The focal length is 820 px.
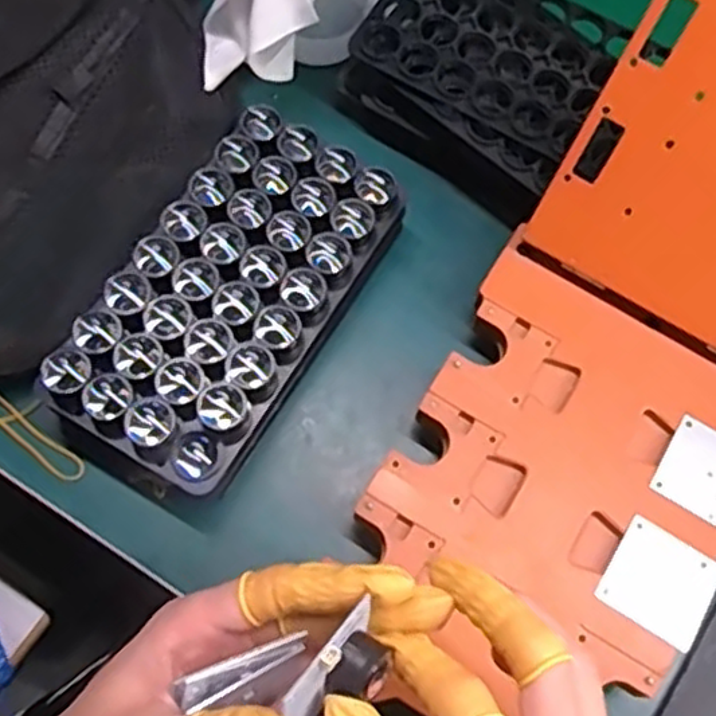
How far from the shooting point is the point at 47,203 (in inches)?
18.32

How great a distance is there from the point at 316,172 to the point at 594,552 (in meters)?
0.235

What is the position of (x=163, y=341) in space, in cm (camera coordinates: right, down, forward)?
(-9.3, -0.8, 39.4)

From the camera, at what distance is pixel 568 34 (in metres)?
0.465

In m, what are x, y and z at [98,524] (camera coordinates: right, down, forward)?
(-0.134, 0.086, 0.429)

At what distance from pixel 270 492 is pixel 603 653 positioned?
0.584ft

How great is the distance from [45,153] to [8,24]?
0.257ft

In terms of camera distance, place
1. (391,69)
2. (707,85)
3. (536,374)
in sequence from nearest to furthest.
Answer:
(707,85) < (536,374) < (391,69)

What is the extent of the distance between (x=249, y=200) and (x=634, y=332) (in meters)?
0.210

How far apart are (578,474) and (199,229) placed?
223mm

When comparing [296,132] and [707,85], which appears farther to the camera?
[296,132]

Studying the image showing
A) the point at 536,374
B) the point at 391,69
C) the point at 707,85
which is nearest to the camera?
the point at 707,85

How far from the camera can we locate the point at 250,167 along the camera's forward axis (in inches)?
16.83

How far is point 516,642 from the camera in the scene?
10.26 inches

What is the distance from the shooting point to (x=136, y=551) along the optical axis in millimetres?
424

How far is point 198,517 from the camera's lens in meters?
0.421

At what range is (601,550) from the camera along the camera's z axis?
0.385 metres

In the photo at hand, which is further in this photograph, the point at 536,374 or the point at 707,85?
the point at 536,374

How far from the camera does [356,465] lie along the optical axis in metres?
0.430

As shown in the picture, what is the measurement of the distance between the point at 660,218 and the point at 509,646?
0.763 feet

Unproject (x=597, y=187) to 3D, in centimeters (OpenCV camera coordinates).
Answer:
(11.7, -8.4, 40.2)

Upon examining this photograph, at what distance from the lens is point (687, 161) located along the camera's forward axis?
1.263 feet

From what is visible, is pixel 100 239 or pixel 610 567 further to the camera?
pixel 100 239
